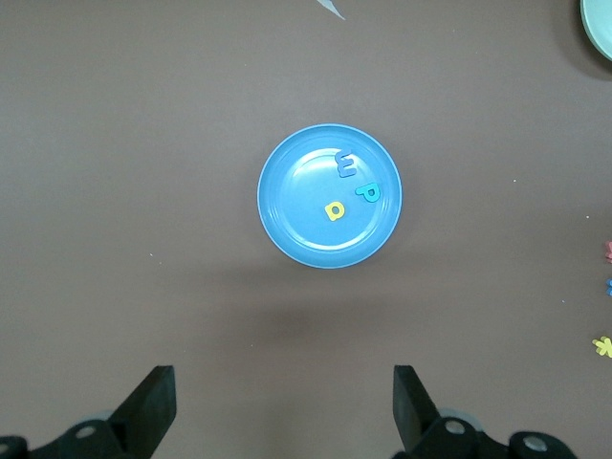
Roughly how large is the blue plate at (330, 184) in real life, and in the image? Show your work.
Physical size ≈ 19.7 cm
Edges: (329, 124), (329, 268)
Size in the image = 268 - 124 = 144 px
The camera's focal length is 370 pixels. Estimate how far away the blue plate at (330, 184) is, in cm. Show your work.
Depth = focal length · physical size / size in the image = 370 · 19.7 / 144 = 50.6 cm
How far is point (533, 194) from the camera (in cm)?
52.9
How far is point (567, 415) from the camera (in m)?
0.575
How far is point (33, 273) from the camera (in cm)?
55.0
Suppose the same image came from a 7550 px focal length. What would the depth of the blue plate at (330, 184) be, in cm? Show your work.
Depth = focal length · physical size / size in the image = 7550 · 19.7 / 144 = 1032.9 cm
